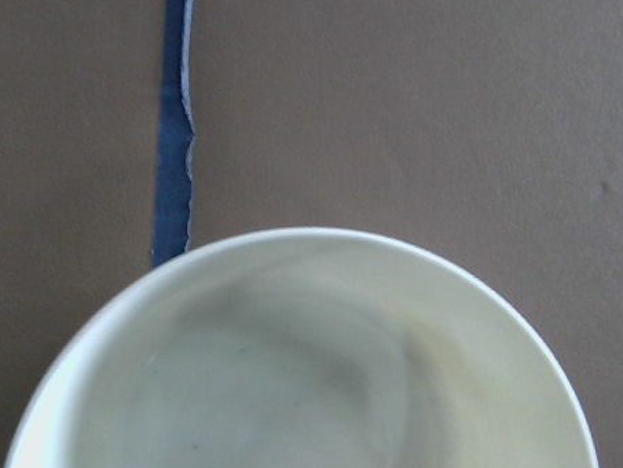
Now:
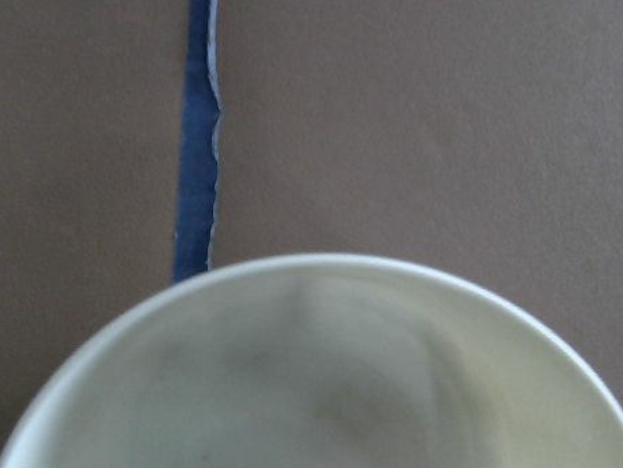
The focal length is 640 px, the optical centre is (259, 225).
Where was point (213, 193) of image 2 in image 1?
[188, 211]
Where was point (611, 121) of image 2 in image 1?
[561, 140]
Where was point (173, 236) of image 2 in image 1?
[150, 251]
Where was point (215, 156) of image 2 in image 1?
[189, 176]
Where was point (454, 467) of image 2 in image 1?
[416, 466]
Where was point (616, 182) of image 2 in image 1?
[566, 197]
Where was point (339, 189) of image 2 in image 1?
[306, 206]
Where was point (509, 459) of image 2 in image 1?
[467, 458]
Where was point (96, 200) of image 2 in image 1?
[77, 218]
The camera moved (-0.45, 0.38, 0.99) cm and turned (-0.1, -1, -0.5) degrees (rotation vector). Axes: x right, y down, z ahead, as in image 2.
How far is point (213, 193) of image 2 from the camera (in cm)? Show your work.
Same point in image 1: (188, 211)
Lens distortion: small
Without the rotation = (188, 211) rotated by (0.1, 1, 0.5) degrees = (199, 209)
Shift in y = 209 − 193 = 16 px
Pixels from centre = 209 − 225 = -16 px
Depth = (focal length × move down − pixels from centre × move ahead) / shift = (640 × 0.38 − (-16) × 0.99) / 16 = (243.2 − (-15.84)) / 16 = 259.04 / 16 = 16.2 cm
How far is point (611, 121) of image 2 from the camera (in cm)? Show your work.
Same point in image 1: (561, 140)
Lens distortion: small
Without the rotation = (561, 140) rotated by (0.1, 1, 0.5) degrees = (576, 141)
Shift in x = 576 − 611 = -35 px
Pixels from centre = 576 − 259 = 317 px
Depth = (focal length × move right − pixels from centre × move ahead) / shift = (640 × (-0.45) − 317 × 0.99) / (-35) = (-288 − 313.83) / (-35) = -601.83 / (-35) = 17.2 cm
